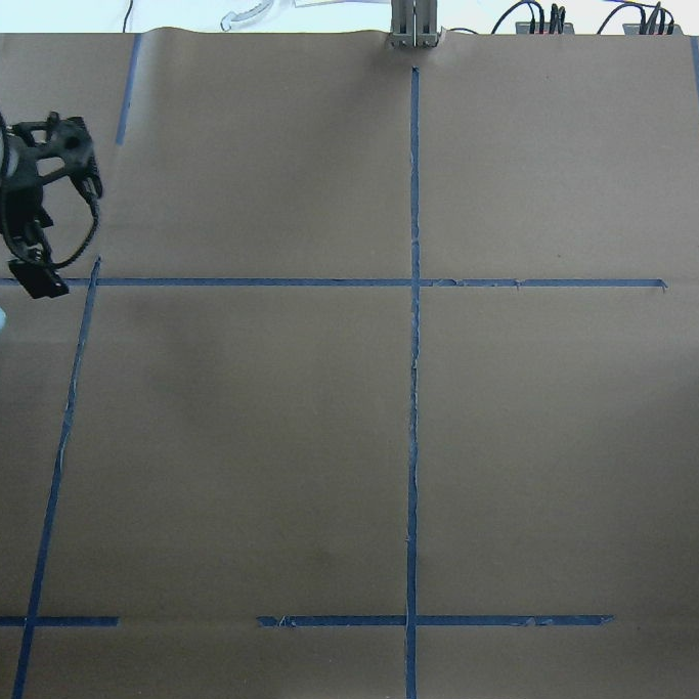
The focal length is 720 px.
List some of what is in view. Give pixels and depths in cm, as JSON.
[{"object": "aluminium frame post", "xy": [412, 23], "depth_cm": 99.0}]
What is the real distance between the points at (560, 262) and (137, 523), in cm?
58.6
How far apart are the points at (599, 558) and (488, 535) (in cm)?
12.3
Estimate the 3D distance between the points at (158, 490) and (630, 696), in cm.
55.1
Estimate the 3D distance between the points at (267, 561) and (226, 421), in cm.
16.8
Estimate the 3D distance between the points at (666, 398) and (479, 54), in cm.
55.9
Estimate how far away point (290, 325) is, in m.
0.879
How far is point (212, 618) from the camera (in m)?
0.757
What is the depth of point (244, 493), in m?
0.801
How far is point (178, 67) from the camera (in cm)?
100.9
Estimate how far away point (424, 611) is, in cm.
76.1
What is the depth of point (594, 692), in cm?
73.3
